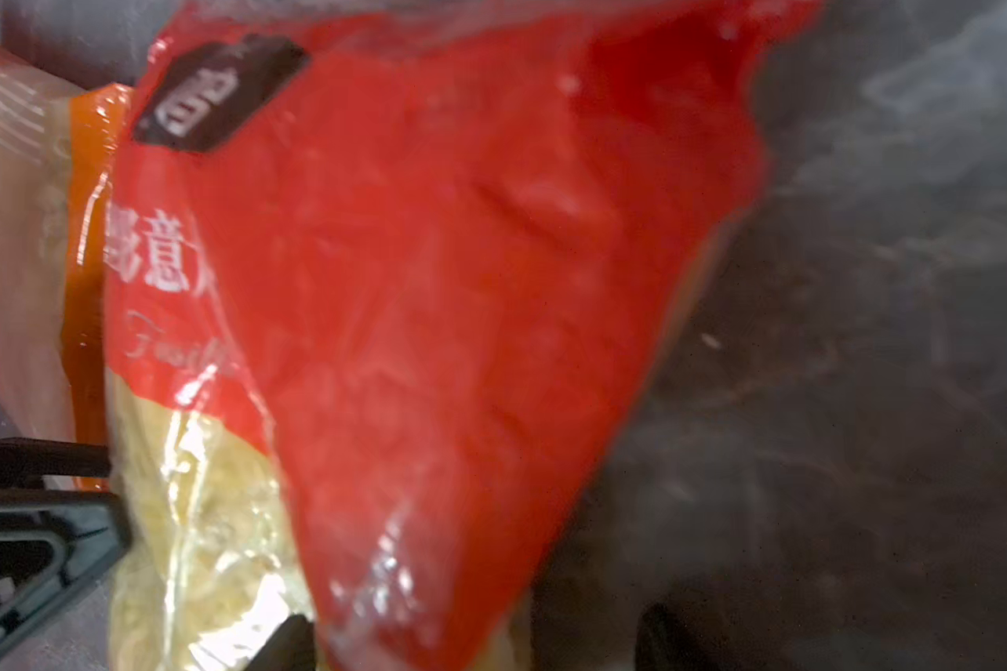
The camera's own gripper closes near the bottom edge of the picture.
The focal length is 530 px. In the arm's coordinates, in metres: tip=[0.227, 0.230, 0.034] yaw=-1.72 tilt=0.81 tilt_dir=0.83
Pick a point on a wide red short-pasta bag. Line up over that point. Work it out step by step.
Wide red short-pasta bag: pixel (424, 203)
Spot straight below the gripper: (464, 644)
Error right in the image ≈ 0.011 m (measured in the arm's xy plane; from this camera angle, the point appears left of the landing spot)
Error up in the image ≈ 0.068 m
Image right, in the arm's axes = (cos(yaw), sin(yaw)) = (cos(-1.72), sin(-1.72)) = (-0.149, -0.989)
Image up, in the arm's axes = (-sin(yaw), cos(yaw)) = (0.989, -0.149)
Move = error right * image right + error up * image up = 0.011 * (-0.149, -0.989) + 0.068 * (0.989, -0.149) = (0.066, -0.021) m
Goal = tip + move = (0.227, 0.230) + (0.066, -0.021) = (0.293, 0.209) m
Length of the move = sqrt(0.066^2 + (-0.021)^2) = 0.069 m
Already lined up (within 0.02 m)? 0.069 >= 0.02, so no
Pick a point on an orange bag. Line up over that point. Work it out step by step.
Orange bag: pixel (16, 134)
Spot straight below the gripper: (464, 644)
Error right in the image ≈ -0.217 m
Error up in the image ≈ 0.122 m
Image right, in the arm's axes = (cos(yaw), sin(yaw)) = (cos(-1.72), sin(-1.72)) = (-0.149, -0.989)
Image up, in the arm's axes = (-sin(yaw), cos(yaw)) = (0.989, -0.149)
Move = error right * image right + error up * image up = -0.217 * (-0.149, -0.989) + 0.122 * (0.989, -0.149) = (0.153, 0.196) m
Goal = tip + move = (0.227, 0.230) + (0.153, 0.196) = (0.380, 0.426) m
Length of the move = sqrt(0.153^2 + 0.196^2) = 0.249 m
Already lined up (within 0.02 m)? 0.249 >= 0.02, so no
